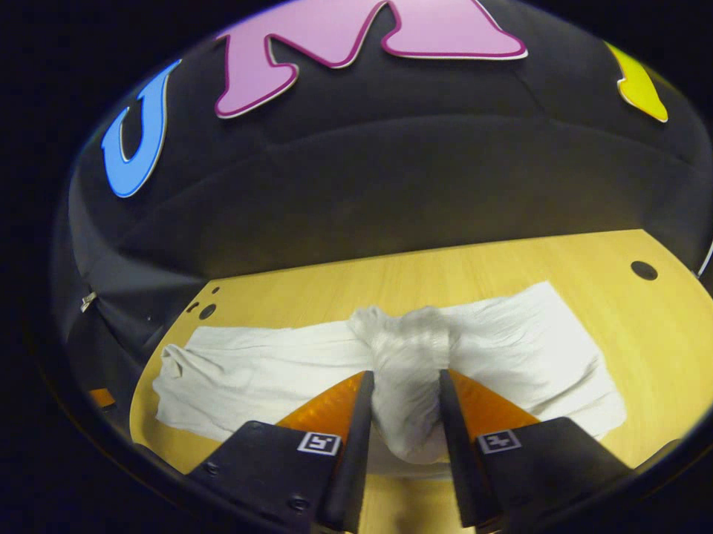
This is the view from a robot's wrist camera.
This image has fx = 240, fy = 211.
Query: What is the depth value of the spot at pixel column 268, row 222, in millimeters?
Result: I'd say 390 mm.
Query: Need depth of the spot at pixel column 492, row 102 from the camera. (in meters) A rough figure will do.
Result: Roughly 0.18 m.
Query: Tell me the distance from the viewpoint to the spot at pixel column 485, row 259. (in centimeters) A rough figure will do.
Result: About 33 cm.
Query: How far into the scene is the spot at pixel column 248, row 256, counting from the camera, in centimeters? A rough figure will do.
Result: It's roughly 48 cm from the lens.
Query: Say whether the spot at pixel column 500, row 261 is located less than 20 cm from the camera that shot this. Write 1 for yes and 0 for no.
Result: 0
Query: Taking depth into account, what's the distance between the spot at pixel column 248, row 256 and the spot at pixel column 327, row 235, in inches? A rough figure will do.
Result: 8 in
